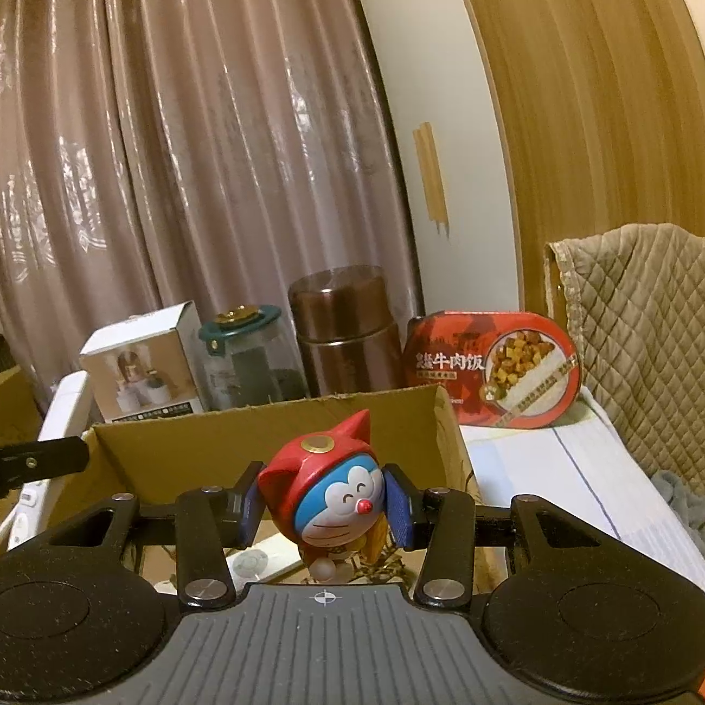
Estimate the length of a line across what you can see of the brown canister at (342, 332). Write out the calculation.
Real size ≈ 10.7 cm
Edge pixels: (298, 343), (395, 321)
Apparent size = √((395 - 298)² + (343 - 321)²) = 99 px
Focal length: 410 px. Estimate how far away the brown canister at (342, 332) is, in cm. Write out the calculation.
Depth = focal length × real size / apparent size = 410 × 10.7 / 99 = 44.3 cm
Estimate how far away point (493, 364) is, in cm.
42.3
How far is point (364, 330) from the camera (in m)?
0.414
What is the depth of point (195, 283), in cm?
133.0
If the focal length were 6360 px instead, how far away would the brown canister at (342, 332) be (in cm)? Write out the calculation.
Depth = focal length × real size / apparent size = 6360 × 10.7 / 99 = 687.4 cm
